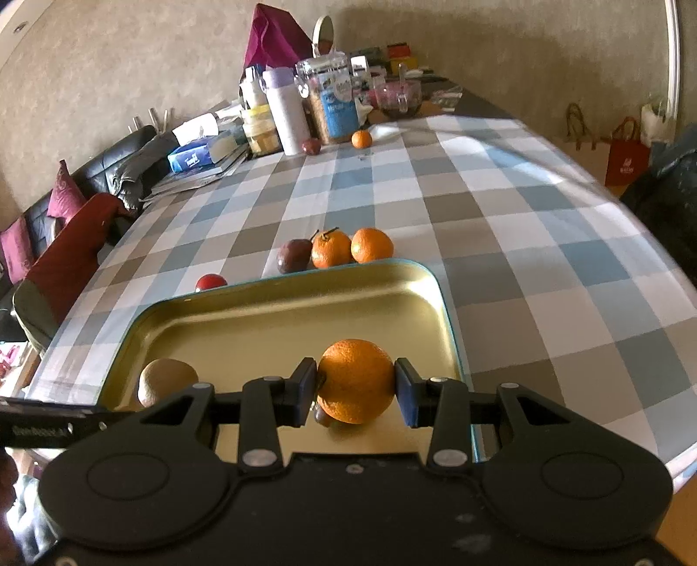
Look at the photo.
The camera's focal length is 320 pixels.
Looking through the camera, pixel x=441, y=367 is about 21.9 centimetres away.
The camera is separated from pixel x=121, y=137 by 156.5 centimetres.
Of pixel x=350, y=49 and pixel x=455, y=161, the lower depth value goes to pixel x=455, y=161.
